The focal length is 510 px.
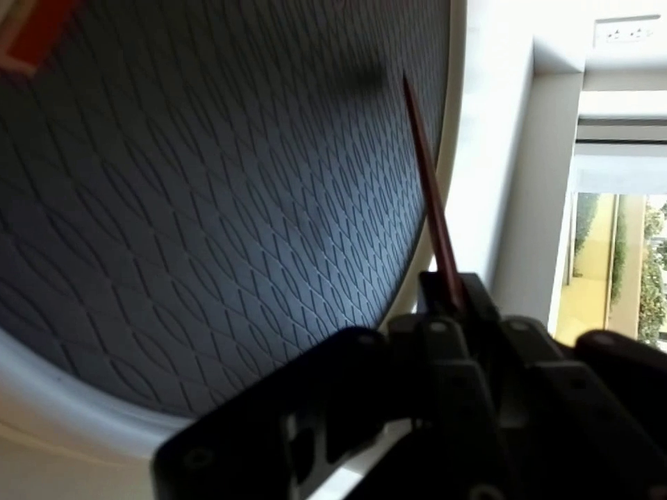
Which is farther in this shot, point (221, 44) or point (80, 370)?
point (221, 44)

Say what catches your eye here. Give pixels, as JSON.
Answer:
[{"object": "packet", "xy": [429, 181]}]

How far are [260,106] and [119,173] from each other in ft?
0.238

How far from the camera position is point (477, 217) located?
69.7 centimetres

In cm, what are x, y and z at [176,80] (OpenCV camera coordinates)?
(-4.8, -5.2, 16.0)

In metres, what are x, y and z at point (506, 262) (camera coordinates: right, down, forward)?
(0.327, 0.024, 0.946)

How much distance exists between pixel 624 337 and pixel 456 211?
459 mm

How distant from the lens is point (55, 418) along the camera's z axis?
0.387 ft

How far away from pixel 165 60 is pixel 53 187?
0.053m

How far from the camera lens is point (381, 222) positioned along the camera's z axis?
13.02 inches

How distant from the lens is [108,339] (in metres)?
0.145

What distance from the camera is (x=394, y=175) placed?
0.344 meters

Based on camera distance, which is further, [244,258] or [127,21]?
[244,258]

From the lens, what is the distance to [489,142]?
71.3cm

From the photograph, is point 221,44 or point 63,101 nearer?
point 63,101

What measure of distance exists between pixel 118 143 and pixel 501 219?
895mm

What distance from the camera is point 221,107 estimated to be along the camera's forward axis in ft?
0.589

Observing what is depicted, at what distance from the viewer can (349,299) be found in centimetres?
29.7
